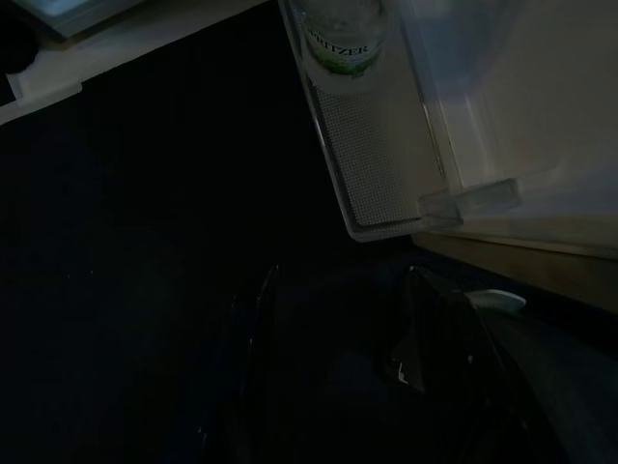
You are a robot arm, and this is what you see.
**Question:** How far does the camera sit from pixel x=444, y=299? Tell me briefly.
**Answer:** The estimated depth of pixel x=444, y=299 from the camera is 8.8 centimetres.

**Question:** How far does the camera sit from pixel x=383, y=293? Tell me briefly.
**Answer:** The estimated depth of pixel x=383, y=293 from the camera is 58.9 centimetres.

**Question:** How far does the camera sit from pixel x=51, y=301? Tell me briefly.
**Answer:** The estimated depth of pixel x=51, y=301 from the camera is 61.8 centimetres.

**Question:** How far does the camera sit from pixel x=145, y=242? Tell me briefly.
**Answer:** The estimated depth of pixel x=145, y=242 from the camera is 60.9 centimetres.

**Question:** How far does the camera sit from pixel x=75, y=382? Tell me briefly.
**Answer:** The estimated depth of pixel x=75, y=382 from the camera is 62.0 centimetres.

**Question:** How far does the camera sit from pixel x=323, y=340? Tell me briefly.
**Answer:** The estimated depth of pixel x=323, y=340 from the camera is 60.0 centimetres.

